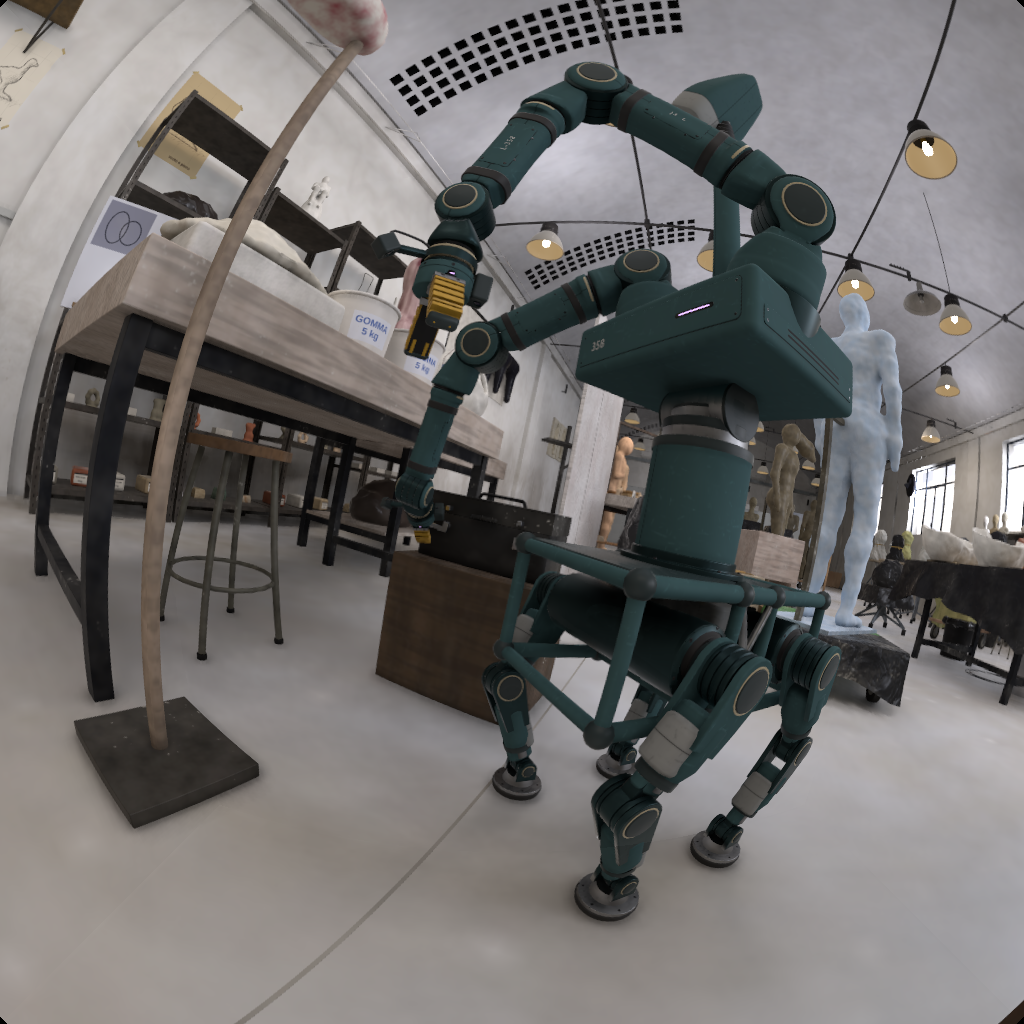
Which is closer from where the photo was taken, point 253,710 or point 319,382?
point 253,710

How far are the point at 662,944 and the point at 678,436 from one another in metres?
0.73

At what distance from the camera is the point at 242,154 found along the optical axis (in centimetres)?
194.5

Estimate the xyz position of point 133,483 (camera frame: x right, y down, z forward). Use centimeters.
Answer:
(-273.4, -20.6, 228.5)

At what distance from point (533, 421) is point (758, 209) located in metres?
9.17

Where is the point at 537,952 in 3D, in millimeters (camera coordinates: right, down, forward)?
(32, 551, 340)

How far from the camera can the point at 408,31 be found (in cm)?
229.0

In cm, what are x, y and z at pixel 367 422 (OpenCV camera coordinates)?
(-42.6, -26.4, 121.0)

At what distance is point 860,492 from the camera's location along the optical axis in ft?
5.45

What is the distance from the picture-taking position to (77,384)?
1.71 m

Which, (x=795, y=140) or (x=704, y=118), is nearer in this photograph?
(x=704, y=118)

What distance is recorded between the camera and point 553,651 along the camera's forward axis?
68.7cm

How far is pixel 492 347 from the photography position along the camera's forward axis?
0.81 metres

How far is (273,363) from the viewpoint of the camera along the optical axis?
0.81 m

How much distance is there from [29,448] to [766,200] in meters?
3.38

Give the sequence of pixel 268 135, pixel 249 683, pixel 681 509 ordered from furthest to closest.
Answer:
pixel 268 135
pixel 249 683
pixel 681 509

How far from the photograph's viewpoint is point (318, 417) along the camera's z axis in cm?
166.4

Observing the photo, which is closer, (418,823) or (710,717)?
(710,717)

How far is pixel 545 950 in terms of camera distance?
0.34 m

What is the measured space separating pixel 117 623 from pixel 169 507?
174.5 cm

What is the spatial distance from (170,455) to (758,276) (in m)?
0.79

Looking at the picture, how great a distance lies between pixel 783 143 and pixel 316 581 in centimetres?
757.1

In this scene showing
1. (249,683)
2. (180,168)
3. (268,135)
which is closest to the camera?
(249,683)
